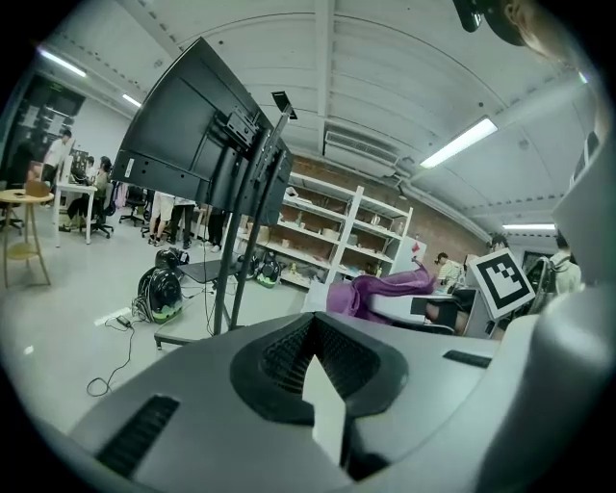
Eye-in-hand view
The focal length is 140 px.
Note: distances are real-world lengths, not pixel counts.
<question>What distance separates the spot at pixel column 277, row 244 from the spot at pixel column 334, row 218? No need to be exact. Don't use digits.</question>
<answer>One hundred seventeen centimetres.</answer>
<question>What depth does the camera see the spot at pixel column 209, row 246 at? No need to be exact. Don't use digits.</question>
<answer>Two hundred seventy-four centimetres.</answer>
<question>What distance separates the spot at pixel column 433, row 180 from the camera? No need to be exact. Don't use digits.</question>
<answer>Two hundred twenty-nine centimetres.</answer>
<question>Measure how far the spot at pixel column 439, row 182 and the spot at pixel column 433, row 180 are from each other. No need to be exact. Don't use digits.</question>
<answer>Thirteen centimetres.</answer>
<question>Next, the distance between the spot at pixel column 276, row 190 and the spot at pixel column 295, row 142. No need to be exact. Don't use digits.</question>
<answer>Two hundred fifty-four centimetres.</answer>
